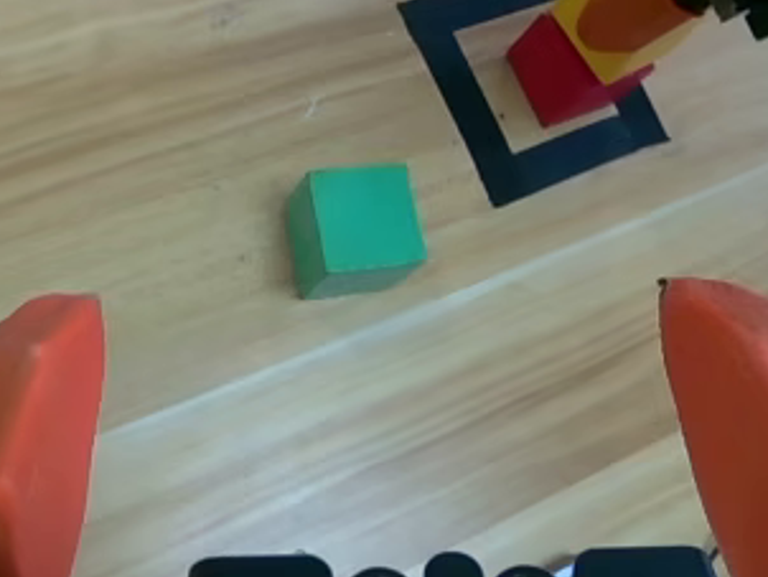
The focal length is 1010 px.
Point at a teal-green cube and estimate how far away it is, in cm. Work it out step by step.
Position in the image: (352, 219)
Edges: (291, 238), (418, 221)
Size in pixels = √((418 - 291)² + (238 - 221)²) = 128 px
Real size ≈ 5.0 cm
Depth = focal length · real size / size in pixels = 1010 · 5.0 / 128 = 39.5 cm
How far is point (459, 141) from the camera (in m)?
0.440
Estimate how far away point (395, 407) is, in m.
0.398
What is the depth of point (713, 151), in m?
0.475
